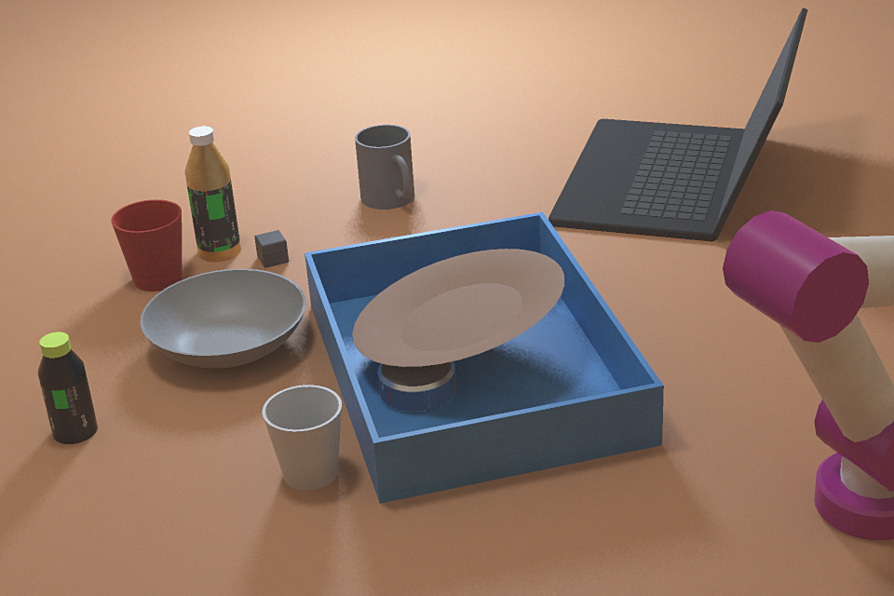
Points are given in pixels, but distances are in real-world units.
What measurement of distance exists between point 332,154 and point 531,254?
561 mm

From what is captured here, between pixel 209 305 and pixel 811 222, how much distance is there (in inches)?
30.81

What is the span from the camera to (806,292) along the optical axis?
1.14 meters

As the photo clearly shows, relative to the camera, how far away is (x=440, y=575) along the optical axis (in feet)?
4.42

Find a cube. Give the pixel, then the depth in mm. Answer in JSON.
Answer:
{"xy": [271, 249], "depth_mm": 1853}

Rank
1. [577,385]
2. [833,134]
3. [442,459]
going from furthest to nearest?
[833,134] → [577,385] → [442,459]

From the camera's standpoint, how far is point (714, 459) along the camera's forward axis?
4.829 feet

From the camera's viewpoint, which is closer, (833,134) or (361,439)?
(361,439)

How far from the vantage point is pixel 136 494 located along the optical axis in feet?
4.84

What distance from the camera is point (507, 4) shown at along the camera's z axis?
8.724ft

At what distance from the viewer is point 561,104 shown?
2255 mm

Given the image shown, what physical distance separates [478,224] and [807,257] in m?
0.68

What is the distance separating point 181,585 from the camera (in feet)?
4.44

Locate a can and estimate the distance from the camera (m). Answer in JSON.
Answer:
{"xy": [417, 386], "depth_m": 1.547}

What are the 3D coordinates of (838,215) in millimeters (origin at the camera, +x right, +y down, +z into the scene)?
(514, -108, 1898)

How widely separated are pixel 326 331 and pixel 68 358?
0.29 meters

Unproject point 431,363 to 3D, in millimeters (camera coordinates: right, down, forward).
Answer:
(-16, 69, 1525)

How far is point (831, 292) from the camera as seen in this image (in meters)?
1.16

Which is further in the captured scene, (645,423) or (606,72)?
(606,72)
